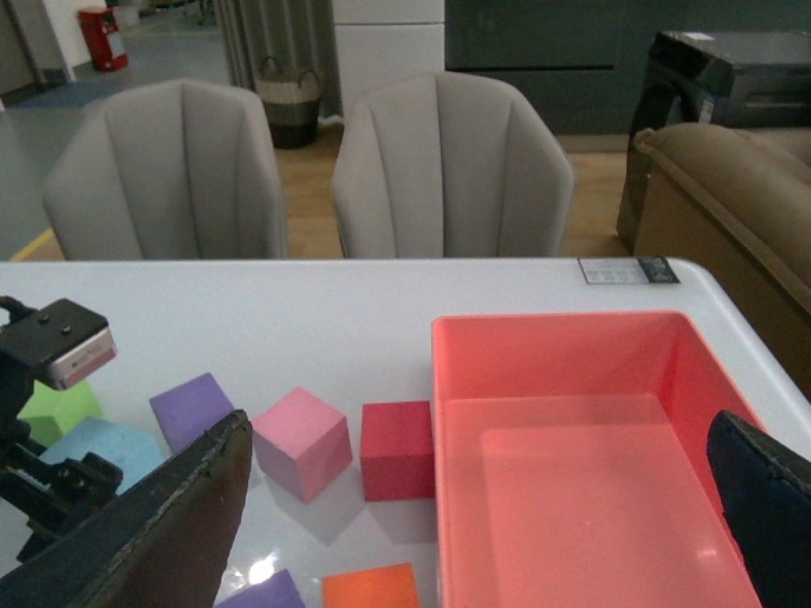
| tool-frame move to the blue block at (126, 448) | 23 centimetres to the left, 22 centimetres down and 21 centimetres forward. |
